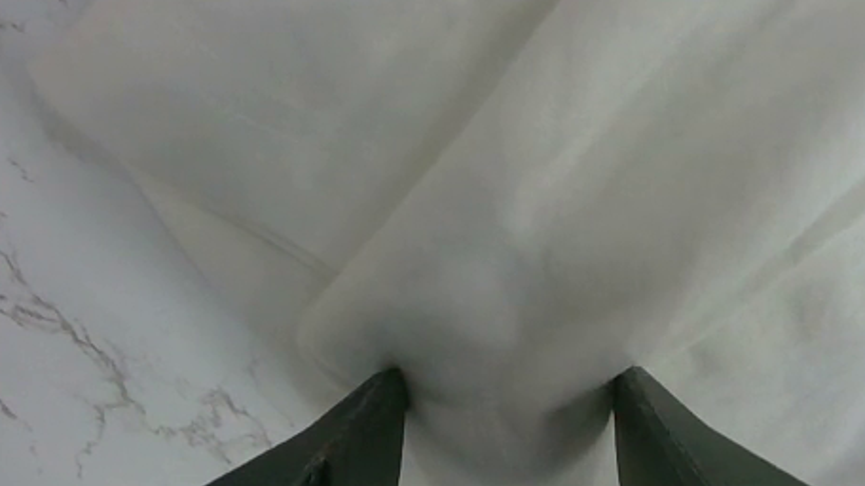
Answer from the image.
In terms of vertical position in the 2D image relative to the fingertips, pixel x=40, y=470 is further down.
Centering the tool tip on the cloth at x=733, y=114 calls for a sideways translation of 0.04 m to the right.
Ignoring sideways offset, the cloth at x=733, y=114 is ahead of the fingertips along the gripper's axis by 0.03 m.
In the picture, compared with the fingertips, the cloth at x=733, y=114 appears higher.
